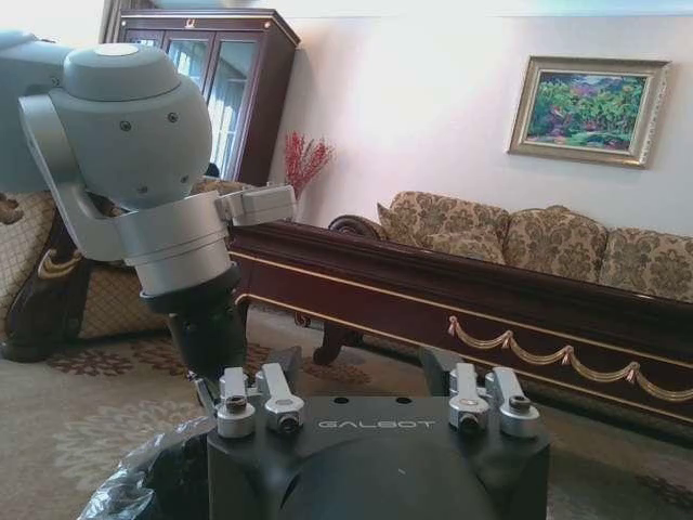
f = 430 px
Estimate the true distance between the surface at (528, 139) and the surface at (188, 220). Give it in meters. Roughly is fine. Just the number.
3.0
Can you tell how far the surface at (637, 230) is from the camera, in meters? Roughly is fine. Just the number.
2.3
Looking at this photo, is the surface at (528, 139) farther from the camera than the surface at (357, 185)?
no
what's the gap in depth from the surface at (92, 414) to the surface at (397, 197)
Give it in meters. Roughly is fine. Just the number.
1.9
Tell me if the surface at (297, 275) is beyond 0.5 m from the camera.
yes
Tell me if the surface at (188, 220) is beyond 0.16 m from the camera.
yes
